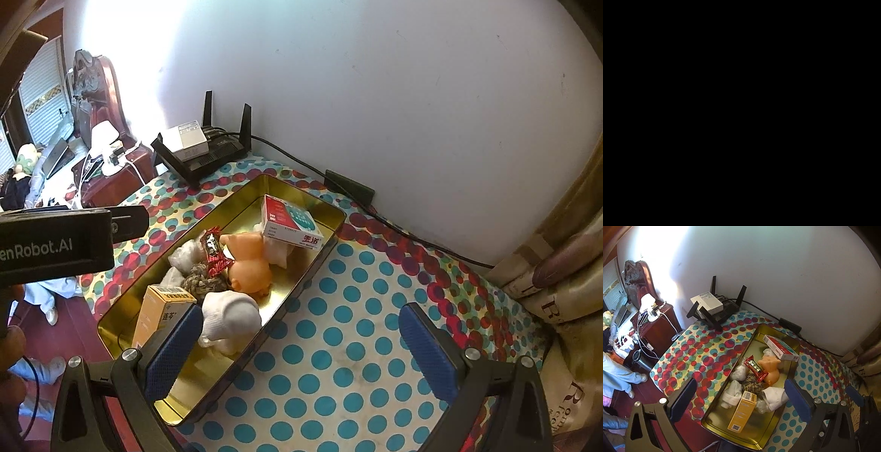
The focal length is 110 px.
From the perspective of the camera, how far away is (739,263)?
0.31 m

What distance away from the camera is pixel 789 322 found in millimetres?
397

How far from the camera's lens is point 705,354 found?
0.32m

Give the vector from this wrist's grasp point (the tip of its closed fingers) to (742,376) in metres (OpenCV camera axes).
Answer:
(0.005, 0.035, 0.113)

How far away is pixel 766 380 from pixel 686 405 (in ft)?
0.67

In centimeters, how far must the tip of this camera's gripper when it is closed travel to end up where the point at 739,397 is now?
12.1

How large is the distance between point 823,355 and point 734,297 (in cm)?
46.5

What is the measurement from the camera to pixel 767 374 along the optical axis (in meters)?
0.24

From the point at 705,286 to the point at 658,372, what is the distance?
445 millimetres

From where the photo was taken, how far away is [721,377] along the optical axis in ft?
0.94

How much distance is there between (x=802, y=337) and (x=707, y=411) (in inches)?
16.59

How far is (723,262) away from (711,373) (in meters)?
0.41

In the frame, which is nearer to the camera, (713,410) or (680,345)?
(713,410)

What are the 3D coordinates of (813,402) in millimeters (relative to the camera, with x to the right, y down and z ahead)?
(60, 46, 62)

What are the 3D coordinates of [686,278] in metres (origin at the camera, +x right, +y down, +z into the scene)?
(-0.309, -0.388, 0.463)

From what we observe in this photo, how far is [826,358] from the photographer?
1.140 feet

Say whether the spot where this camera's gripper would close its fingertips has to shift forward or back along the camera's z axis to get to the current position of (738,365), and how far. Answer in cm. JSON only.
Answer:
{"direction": "forward", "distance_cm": 12.9}

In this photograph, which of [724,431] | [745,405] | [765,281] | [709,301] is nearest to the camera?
[745,405]

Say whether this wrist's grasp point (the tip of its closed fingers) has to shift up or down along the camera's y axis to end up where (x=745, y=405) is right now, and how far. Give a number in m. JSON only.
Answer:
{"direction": "down", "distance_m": 0.074}

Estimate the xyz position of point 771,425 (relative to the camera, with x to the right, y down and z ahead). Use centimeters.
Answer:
(7.7, 19.6, 20.2)

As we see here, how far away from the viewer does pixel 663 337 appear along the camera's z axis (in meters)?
0.81

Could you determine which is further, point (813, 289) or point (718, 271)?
point (718, 271)

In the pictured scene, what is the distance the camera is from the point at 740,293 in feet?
1.21

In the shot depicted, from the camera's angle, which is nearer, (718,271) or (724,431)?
(724,431)

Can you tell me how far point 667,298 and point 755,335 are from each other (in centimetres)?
85.6

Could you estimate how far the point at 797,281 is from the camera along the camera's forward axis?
26.7 centimetres

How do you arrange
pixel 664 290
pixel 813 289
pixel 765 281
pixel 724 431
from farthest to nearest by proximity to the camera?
1. pixel 664 290
2. pixel 765 281
3. pixel 813 289
4. pixel 724 431
